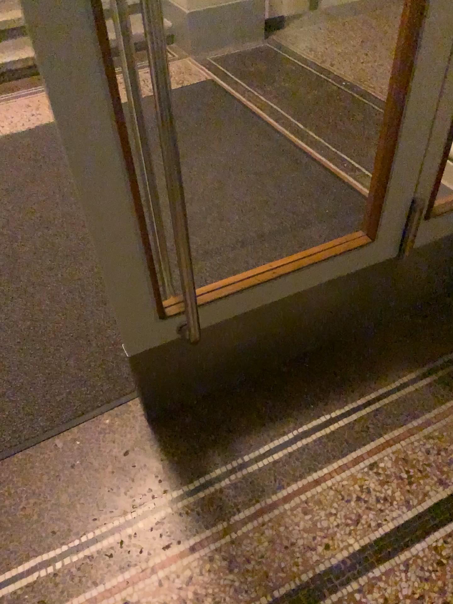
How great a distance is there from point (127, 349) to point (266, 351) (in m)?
0.47

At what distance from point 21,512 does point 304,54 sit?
224 cm

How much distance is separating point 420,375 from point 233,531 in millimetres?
749

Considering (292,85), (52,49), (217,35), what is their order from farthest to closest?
(217,35)
(292,85)
(52,49)

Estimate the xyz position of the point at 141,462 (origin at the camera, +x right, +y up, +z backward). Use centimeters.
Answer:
(-24, -47, -141)

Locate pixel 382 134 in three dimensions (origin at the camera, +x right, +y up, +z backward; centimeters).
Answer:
(37, 38, -119)

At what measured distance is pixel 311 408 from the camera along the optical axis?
151 cm

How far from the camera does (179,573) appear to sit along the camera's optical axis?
122cm

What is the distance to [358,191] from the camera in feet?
7.43

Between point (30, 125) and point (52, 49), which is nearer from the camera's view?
point (52, 49)

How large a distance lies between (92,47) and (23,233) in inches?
61.7

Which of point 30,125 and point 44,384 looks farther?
point 30,125

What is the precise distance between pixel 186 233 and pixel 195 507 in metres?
0.72

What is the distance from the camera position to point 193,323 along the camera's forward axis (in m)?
1.18

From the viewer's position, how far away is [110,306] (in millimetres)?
1138

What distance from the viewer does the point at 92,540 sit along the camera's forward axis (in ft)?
4.18

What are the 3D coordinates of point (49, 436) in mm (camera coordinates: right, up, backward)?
(-521, -417, -1483)

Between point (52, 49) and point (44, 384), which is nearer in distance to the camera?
point (52, 49)

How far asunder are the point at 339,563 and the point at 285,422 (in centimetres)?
40

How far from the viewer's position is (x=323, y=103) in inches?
115

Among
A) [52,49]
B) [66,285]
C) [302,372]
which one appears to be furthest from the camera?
[66,285]

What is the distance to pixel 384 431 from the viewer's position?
145cm

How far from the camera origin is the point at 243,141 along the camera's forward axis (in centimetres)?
266
